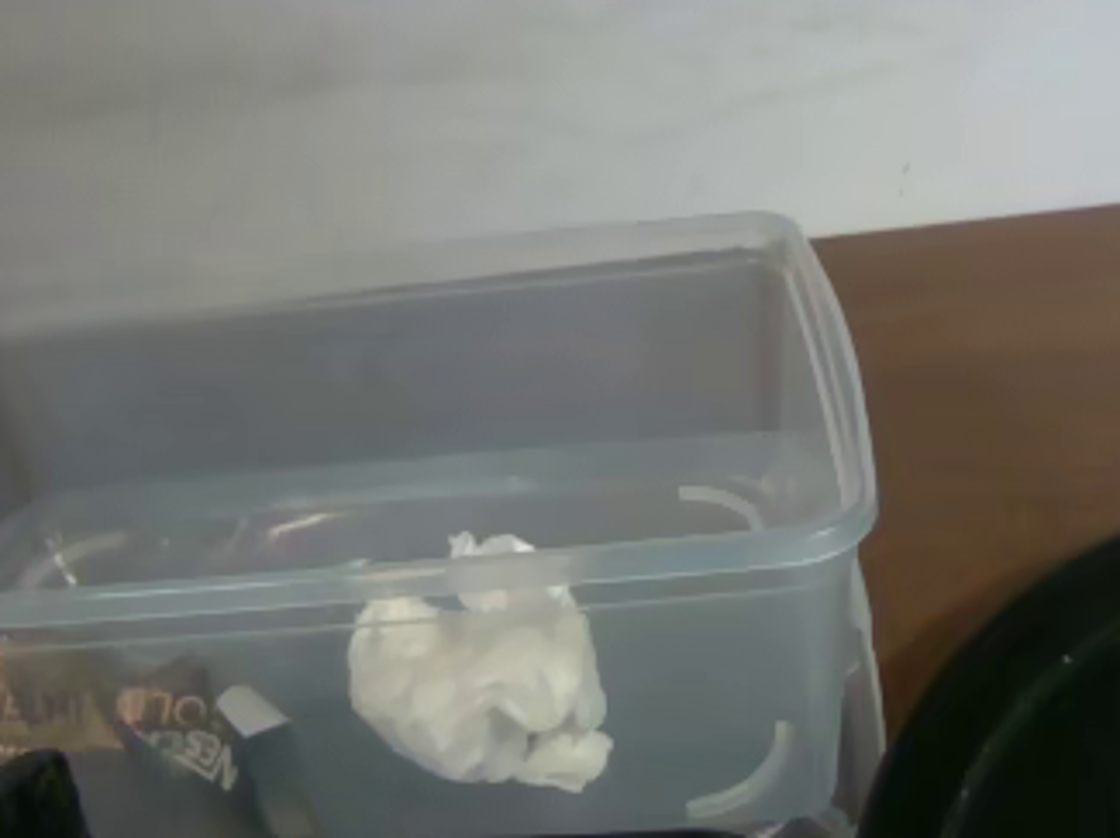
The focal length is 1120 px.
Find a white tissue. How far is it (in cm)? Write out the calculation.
Location: (473, 684)
Endpoints: (352, 704), (596, 686)
Apparent span = √((596 − 352)² + (704 − 686)²) = 245 px
True span ≈ 5.6 cm
Distance = focal length × true span ÷ apparent span = 1120 × 5.6 ÷ 245 = 25.6 cm
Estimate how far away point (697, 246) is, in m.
0.382
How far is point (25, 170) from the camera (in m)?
0.589
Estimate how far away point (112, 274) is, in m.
0.622
